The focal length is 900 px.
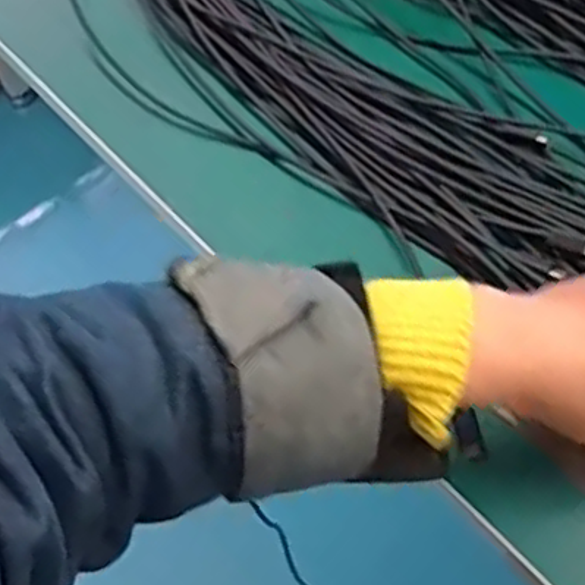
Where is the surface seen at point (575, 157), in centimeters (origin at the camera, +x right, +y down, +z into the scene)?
(15.7, -7.5, 49.0)

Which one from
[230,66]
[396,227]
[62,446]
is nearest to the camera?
[62,446]

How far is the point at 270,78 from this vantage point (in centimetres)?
56.3

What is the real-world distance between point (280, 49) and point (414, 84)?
0.089m

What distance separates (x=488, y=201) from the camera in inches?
18.82

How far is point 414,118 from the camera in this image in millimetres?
516

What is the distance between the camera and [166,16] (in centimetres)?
60.1

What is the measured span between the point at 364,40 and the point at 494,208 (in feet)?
0.561

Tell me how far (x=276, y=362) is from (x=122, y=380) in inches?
2.02

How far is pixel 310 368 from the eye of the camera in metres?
0.311

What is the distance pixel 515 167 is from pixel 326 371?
0.231m

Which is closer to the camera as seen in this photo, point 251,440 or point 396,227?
point 251,440

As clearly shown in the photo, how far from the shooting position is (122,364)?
0.298 m

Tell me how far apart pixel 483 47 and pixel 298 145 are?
0.131m

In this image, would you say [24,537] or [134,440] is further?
[134,440]

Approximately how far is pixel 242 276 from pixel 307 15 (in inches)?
12.87

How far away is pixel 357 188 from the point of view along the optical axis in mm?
494

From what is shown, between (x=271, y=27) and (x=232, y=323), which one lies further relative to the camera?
(x=271, y=27)

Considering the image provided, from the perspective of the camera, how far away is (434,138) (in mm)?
505

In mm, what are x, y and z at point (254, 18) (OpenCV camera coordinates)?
(-24, -178, 593)

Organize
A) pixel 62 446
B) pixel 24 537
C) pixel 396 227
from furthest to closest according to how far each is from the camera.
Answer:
pixel 396 227
pixel 62 446
pixel 24 537

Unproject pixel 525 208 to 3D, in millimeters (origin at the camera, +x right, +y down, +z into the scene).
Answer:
(124, -45, 471)

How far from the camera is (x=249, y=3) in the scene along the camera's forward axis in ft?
2.000
